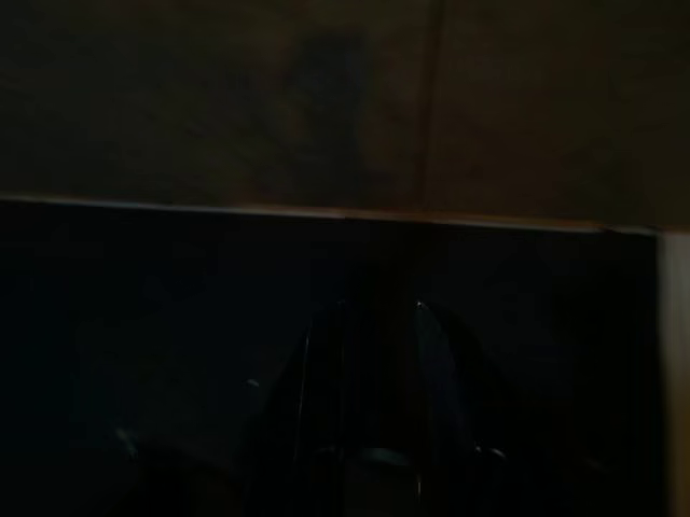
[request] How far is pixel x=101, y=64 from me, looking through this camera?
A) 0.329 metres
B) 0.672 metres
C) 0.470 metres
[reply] A)
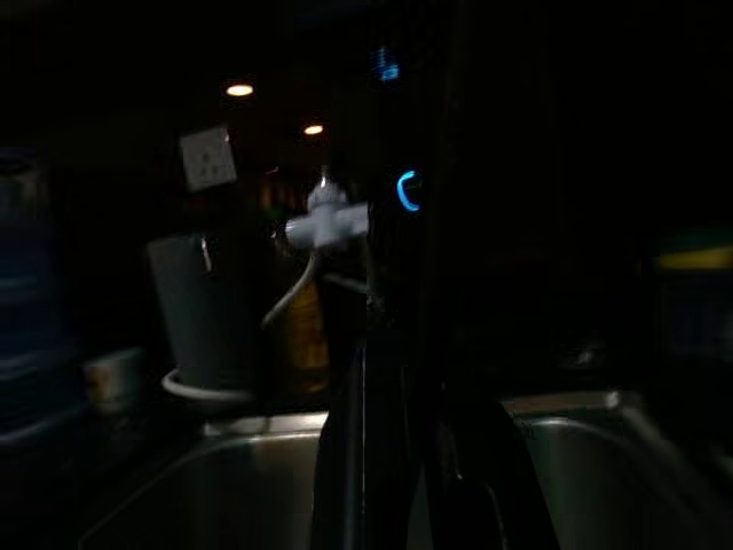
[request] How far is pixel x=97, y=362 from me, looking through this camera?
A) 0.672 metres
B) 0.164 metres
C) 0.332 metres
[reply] A)
